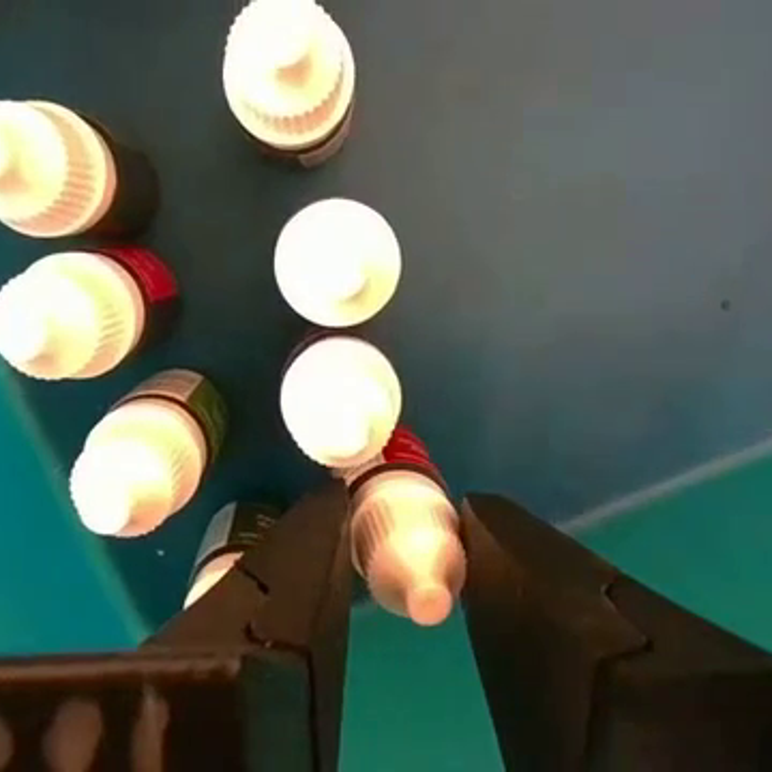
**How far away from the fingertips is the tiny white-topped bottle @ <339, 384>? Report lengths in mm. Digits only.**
28

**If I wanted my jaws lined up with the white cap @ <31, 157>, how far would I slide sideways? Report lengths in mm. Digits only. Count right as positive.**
-48

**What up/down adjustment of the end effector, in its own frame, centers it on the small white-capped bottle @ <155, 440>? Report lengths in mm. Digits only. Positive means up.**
+16

